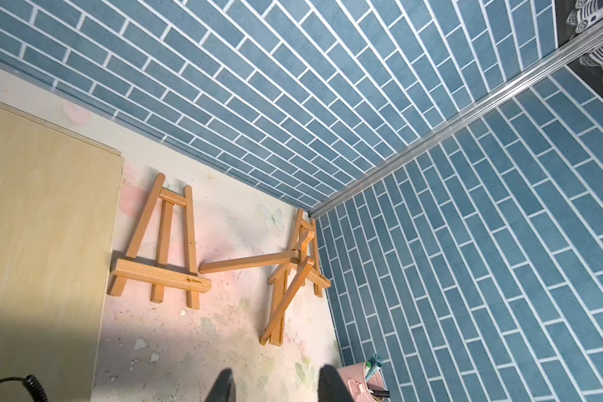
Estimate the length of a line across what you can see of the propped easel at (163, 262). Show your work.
True span ≈ 23.0 cm
Edge pixels: (157, 302), (175, 193)
Span in pixels = √((175 - 157)² + (302 - 193)²) = 110 px
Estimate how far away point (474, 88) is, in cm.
83.0
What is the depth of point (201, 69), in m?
0.658
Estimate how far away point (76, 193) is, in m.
0.543
